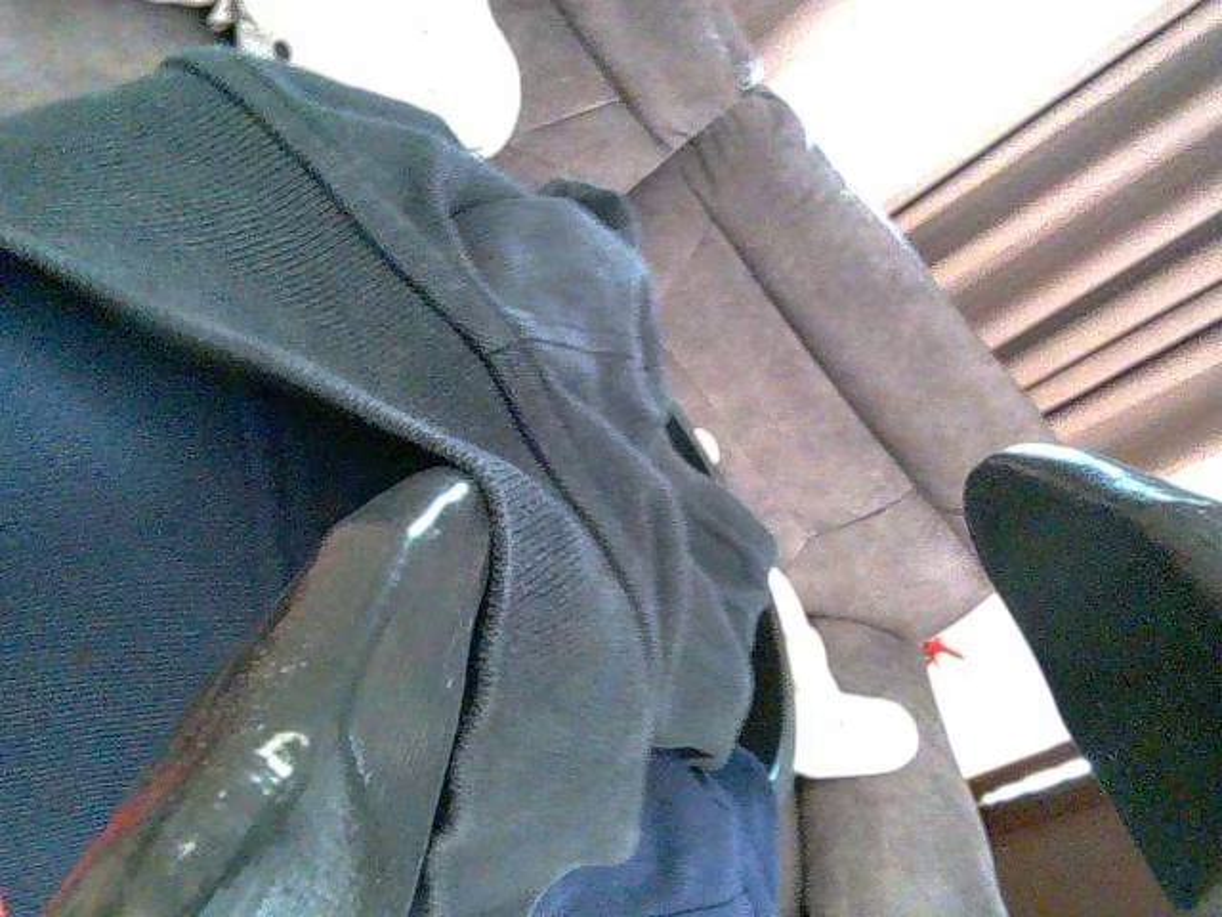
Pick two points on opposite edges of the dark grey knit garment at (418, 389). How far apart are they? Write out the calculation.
Physical span: about 12.5 cm
Edges: (201, 52), (648, 746)
Span in the image = sqrt((648 - 201)^2 + (746 - 52)^2) = 825 px
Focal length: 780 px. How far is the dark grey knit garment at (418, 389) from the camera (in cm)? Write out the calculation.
Depth = focal length * physical span / span in the image = 780 * 12.5 / 825 = 11.8 cm
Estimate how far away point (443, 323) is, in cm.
11.8
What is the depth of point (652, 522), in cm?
14.5
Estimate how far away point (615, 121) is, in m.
1.008
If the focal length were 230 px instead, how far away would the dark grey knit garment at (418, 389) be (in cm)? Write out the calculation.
Depth = focal length * physical span / span in the image = 230 * 12.5 / 825 = 3.5 cm
